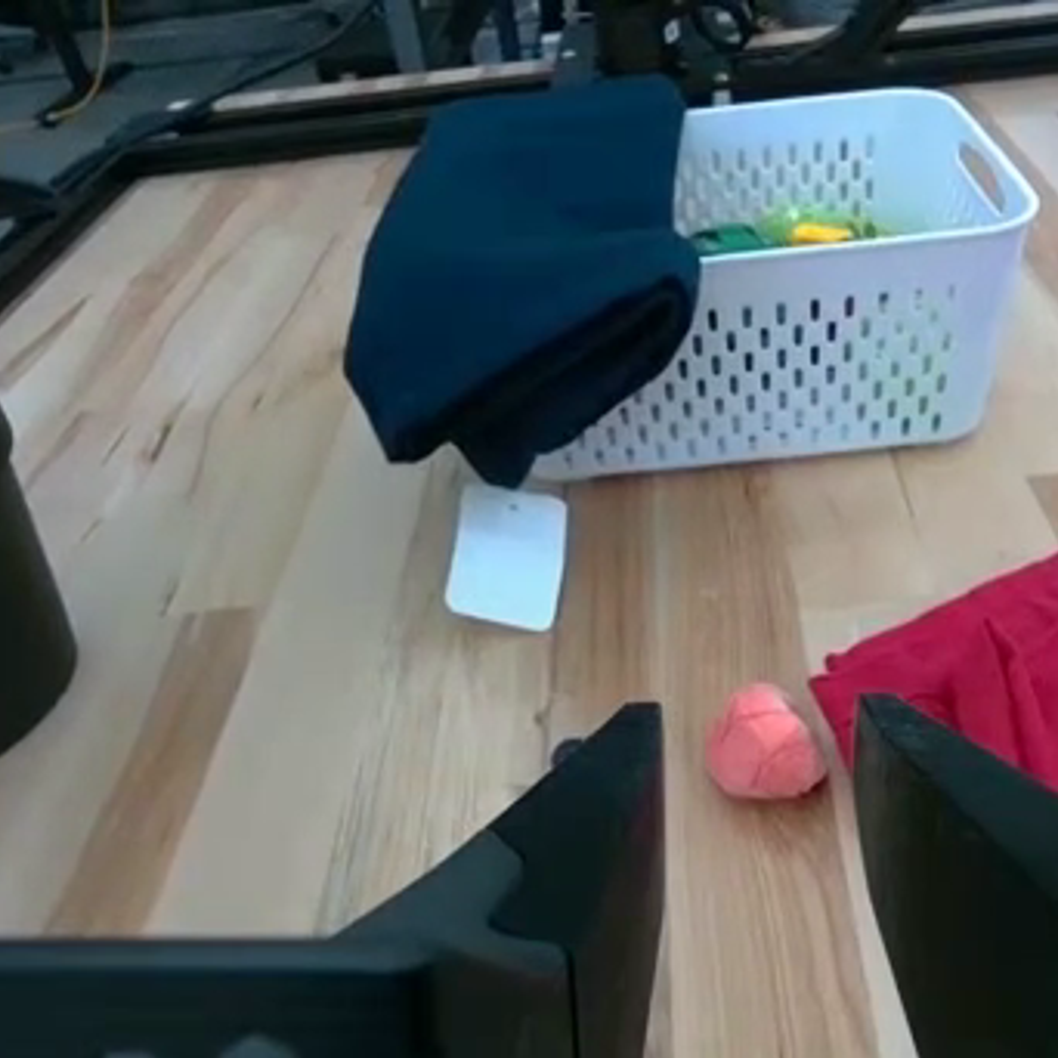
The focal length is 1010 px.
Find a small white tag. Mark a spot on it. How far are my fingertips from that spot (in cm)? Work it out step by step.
Where the fingertips would meet: at (751, 742), depth ≈ 11.0 cm
Small white tag: at (508, 561), depth ≈ 32.4 cm
Forward = object depth − fingertip depth = 32.4 − 11.0 = 21.4 cm
Right of the fingertips ≈ -5.8 cm
Down from the fingertips ≈ -2.1 cm
Total distance = √(forward² + right² + down²) = √(21.4² + (-5.8)² + (-2.1)²) = 22.3 cm
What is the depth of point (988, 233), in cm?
30.8
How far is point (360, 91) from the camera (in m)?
0.770
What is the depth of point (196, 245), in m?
0.595
